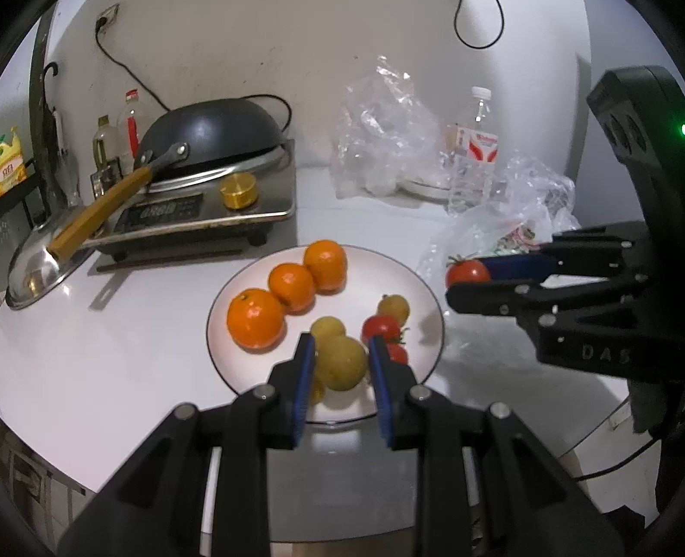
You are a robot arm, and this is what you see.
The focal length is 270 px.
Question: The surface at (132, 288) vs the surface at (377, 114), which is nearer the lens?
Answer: surface at (132, 288)

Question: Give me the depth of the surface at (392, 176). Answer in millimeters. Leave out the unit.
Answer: 425

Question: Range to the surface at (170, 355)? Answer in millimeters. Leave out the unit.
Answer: 181

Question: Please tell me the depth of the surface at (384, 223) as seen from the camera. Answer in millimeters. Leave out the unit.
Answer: 380

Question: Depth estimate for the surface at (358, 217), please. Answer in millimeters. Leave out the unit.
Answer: 392

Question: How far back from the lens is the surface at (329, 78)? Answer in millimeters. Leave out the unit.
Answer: 507

